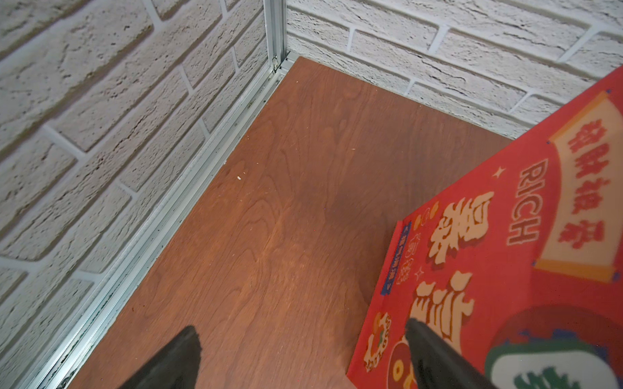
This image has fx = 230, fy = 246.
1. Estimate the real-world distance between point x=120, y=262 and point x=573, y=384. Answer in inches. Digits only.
18.0
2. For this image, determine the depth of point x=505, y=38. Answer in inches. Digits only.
14.0
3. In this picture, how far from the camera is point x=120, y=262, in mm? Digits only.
333
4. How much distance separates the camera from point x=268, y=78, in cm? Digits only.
49.7
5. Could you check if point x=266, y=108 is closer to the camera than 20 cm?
no
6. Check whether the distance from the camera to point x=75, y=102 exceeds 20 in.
no
